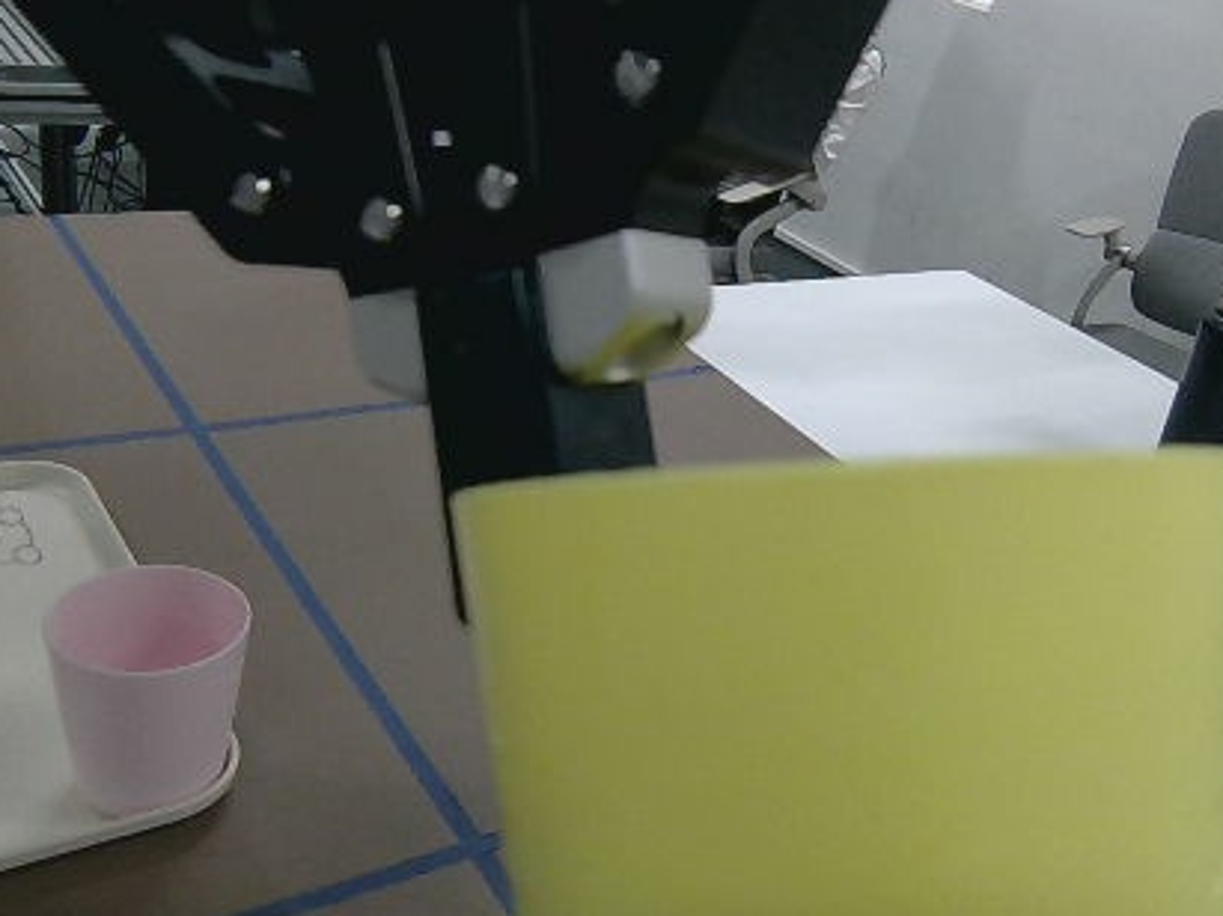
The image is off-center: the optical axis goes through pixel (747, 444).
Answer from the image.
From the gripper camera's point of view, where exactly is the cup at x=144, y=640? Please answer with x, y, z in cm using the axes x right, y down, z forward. -25.5, 8.3, 58.1
